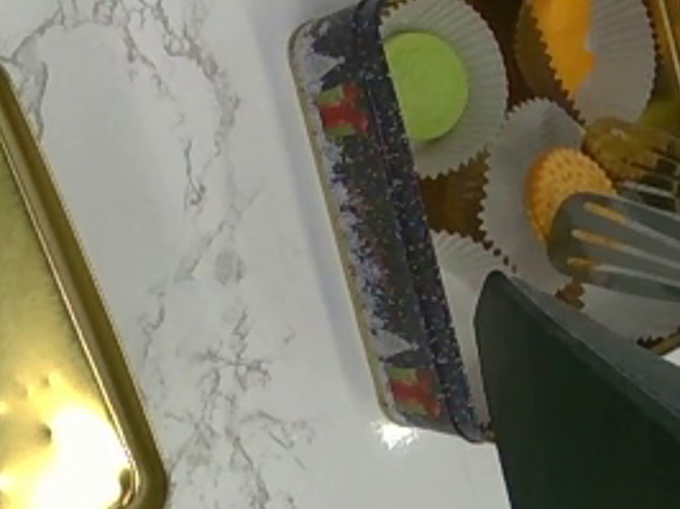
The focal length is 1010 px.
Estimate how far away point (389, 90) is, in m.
0.354
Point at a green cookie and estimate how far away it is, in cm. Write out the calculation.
Location: (425, 70)
Endpoints: (416, 31), (445, 132)
Apparent span = sqrt((445 - 416)^2 + (132 - 31)^2) = 105 px
Real span ≈ 4.2 cm
Distance from the camera = focal length * real span / apparent span = 1010 * 4.2 / 105 = 40.4 cm
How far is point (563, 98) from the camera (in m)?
0.421
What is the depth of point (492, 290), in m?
0.144
